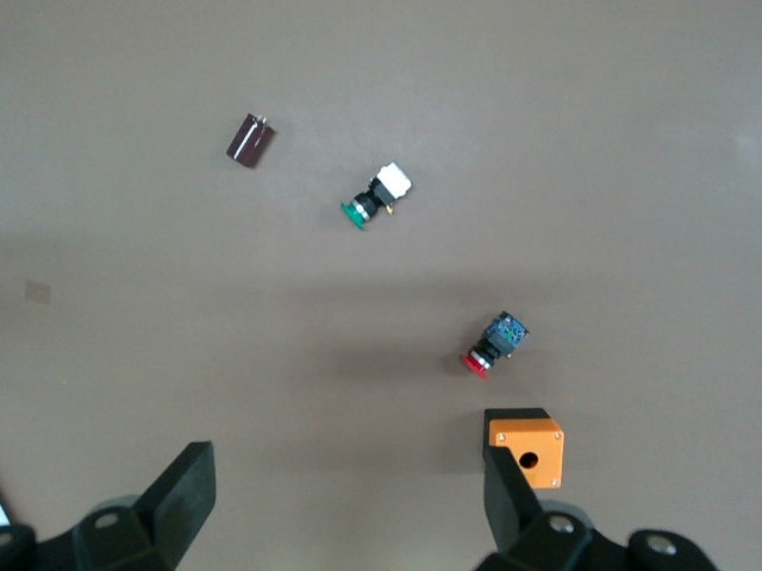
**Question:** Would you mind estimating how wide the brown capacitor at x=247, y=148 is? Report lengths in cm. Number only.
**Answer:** 3.2

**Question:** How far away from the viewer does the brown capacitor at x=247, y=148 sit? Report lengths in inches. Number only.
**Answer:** 19.6

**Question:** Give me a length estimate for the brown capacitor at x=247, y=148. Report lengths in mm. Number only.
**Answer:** 54

